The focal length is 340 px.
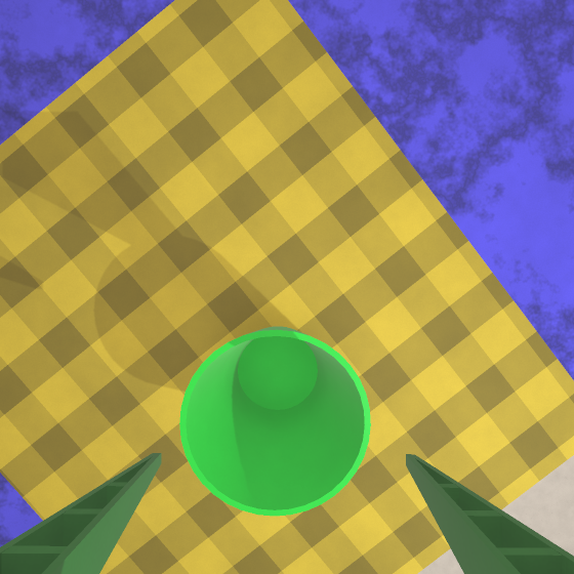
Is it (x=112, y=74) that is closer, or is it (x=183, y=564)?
(x=112, y=74)

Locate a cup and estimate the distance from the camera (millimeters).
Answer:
(275, 422), 230 millimeters

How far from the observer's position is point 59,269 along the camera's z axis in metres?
0.241

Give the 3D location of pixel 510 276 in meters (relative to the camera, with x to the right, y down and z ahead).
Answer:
(0.164, -0.008, 0.247)

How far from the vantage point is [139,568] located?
0.254 metres

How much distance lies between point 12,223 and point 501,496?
16.23 inches

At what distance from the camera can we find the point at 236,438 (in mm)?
200

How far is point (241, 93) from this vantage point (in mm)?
235

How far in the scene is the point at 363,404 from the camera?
0.160m

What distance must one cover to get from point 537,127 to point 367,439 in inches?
9.74

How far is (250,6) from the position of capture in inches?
9.14

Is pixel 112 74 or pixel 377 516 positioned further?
pixel 377 516

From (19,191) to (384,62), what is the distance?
273 millimetres

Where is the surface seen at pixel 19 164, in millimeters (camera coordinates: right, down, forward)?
(-188, -86, 236)

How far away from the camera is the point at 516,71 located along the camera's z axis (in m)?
0.238

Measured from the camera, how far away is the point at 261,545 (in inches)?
10.03

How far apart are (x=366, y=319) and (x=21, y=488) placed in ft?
0.935
